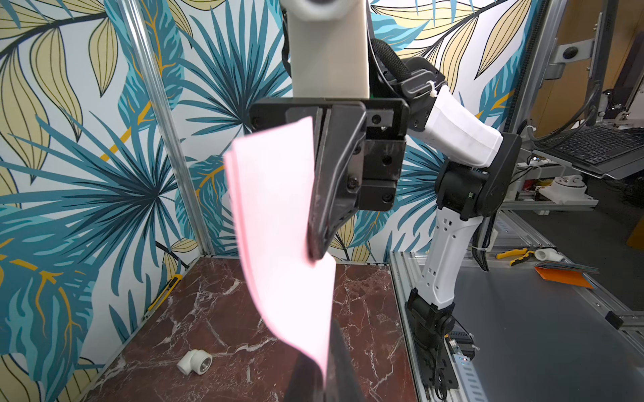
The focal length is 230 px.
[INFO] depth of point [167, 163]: 29.8 in.
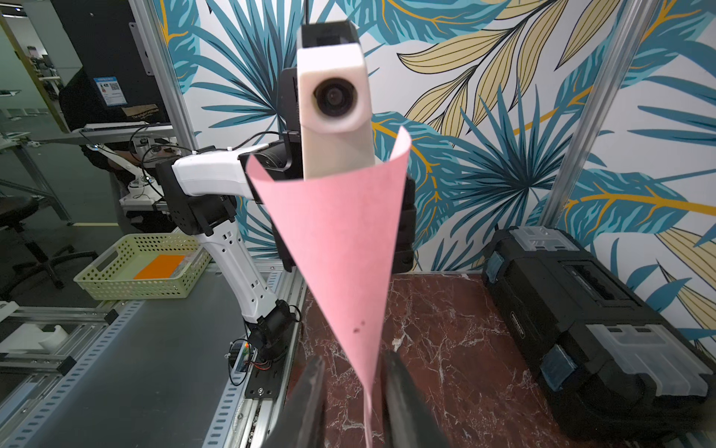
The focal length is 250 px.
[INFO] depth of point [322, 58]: 4.4 in.
